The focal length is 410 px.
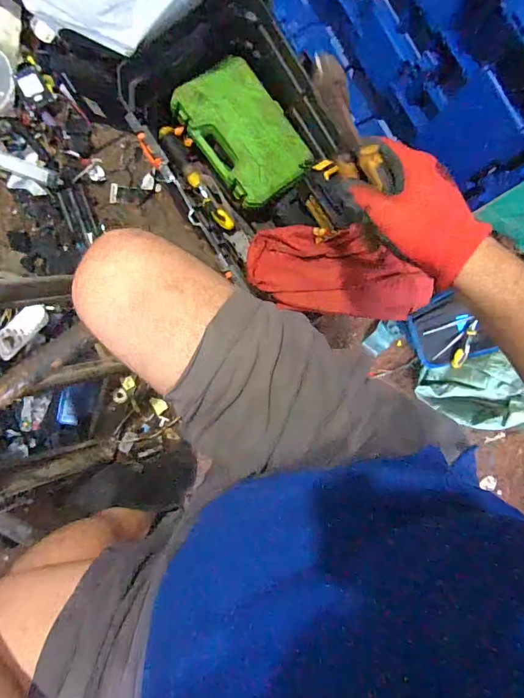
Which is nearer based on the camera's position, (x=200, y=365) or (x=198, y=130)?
(x=200, y=365)

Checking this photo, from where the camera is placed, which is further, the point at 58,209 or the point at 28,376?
the point at 58,209

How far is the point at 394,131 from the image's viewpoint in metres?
0.595

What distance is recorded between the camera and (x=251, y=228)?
2.553 ft

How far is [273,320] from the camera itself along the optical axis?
40.0 cm

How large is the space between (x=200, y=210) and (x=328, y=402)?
422mm

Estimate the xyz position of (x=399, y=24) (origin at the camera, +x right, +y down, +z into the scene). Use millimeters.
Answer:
(167, -397, 506)

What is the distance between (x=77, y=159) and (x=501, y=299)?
0.829m

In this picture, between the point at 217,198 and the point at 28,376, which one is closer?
the point at 28,376

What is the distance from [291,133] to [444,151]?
283 millimetres

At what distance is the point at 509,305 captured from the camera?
1.074ft

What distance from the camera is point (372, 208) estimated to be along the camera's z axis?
0.356m

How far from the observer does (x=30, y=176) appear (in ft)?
2.752

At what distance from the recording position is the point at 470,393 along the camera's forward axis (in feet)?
2.622

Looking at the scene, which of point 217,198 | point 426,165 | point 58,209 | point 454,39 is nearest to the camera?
point 426,165

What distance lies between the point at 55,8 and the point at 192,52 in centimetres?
20.6

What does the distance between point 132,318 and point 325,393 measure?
18.9cm

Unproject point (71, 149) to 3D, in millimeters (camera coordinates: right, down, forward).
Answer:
(-383, -402, 835)

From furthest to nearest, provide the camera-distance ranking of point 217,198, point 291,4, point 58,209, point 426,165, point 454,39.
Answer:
point 58,209, point 217,198, point 291,4, point 454,39, point 426,165

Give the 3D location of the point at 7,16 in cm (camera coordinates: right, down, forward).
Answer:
(-46.1, -60.3, 75.2)

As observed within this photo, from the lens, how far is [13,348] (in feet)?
2.698

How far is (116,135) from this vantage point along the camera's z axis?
0.811 meters

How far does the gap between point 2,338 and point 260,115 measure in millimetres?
655
